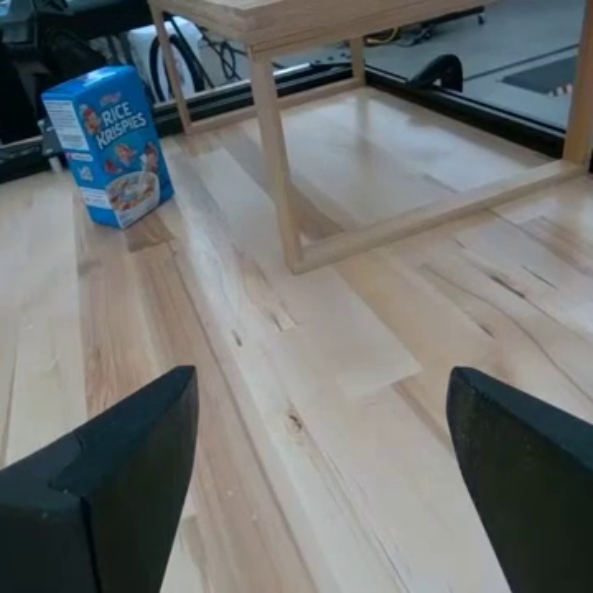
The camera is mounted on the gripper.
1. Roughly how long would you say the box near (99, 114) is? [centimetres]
12.7 cm
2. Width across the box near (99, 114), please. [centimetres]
8.1 cm
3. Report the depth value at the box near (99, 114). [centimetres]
43.9 cm
